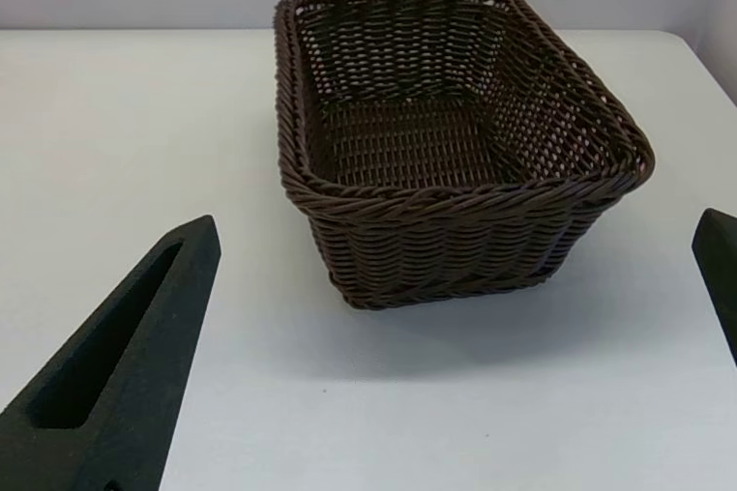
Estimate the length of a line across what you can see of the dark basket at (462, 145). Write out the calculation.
Physical size ≈ 19.2 cm
Edge pixels: (279, 159), (626, 111)
Apparent size = sqrt((626 - 279)^2 + (159 - 111)^2) = 350 px
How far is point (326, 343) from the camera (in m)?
0.34
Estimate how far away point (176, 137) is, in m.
0.52
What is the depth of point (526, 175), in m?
0.43
